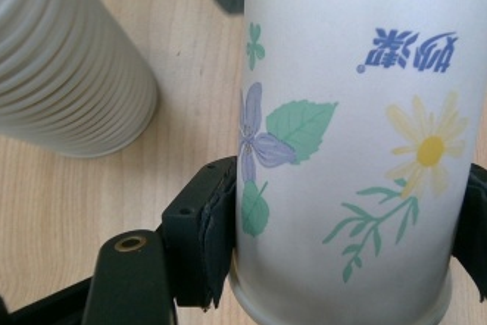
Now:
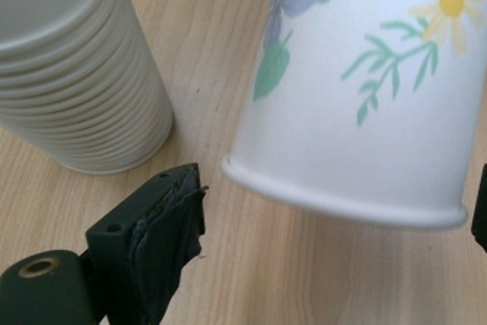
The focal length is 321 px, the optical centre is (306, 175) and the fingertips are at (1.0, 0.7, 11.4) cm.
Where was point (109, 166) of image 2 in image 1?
[101, 148]
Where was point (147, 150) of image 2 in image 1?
[136, 127]
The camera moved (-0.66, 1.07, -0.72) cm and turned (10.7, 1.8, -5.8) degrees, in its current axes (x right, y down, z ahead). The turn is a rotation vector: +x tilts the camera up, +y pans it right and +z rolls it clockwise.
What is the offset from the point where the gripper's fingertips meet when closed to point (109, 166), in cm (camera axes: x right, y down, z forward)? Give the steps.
Match in image 1: (101, 148)
Lens distortion: small
Without the rotation = (101, 148) rotated by (-10.7, -1.8, 5.8) degrees = (88, 187)
Shift in x = 88 - 109 = -21 px
Pixels from centre = 88 - 306 = -218 px
Depth = (focal length * move right - pixels from centre * move ahead) / shift = (321 * (-0.66) - (-218) * (-0.72)) / (-21) = (-211.86 - 156.96) / (-21) = -368.82 / (-21) = 17.6 cm
Right of the camera = (x - centre x) * depth / focal length = (109 - 306) * 17.6 / 321 = -10.8 cm
Down from the camera = (y - centre y) * depth / focal length = (166 - 175) * 17.6 / 321 = -0.5 cm
From the fingertips = (right, down, depth) - fingertips = (-10.8, -0.5, 17.6) - (1.0, 0.7, 11.4) = (-11.8, -1.2, 6.2) cm
Is that point where the fingertips would close? no
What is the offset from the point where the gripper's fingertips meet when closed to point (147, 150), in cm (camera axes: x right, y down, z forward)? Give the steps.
Match in image 1: (136, 127)
Lens distortion: small
Without the rotation = (136, 127) rotated by (-10.7, -1.8, 5.8) degrees = (128, 169)
Shift in x = 128 - 147 = -19 px
Pixels from centre = 128 - 306 = -178 px
Depth = (focal length * move right - pixels from centre * move ahead) / shift = (321 * (-0.66) - (-178) * (-0.72)) / (-19) = (-211.86 - 128.16) / (-19) = -340.02 / (-19) = 17.9 cm
Right of the camera = (x - centre x) * depth / focal length = (147 - 306) * 17.9 / 321 = -8.9 cm
Down from the camera = (y - centre y) * depth / focal length = (150 - 175) * 17.9 / 321 = -1.4 cm
From the fingertips = (right, down, depth) - fingertips = (-8.9, -1.4, 17.9) - (1.0, 0.7, 11.4) = (-9.9, -2.1, 6.5) cm
Is that point where the fingertips would close? no
